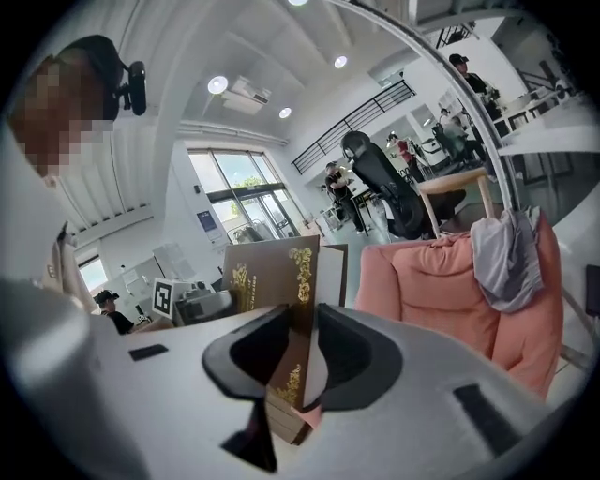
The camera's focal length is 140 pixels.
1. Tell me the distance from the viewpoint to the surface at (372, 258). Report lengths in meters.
0.531 m
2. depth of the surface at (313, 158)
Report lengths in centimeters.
586.4 cm
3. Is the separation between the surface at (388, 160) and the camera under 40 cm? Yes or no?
no
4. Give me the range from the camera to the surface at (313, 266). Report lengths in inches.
4.5 in
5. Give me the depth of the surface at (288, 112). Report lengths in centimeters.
461.1 cm
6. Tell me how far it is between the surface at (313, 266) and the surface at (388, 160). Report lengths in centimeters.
85.8 cm
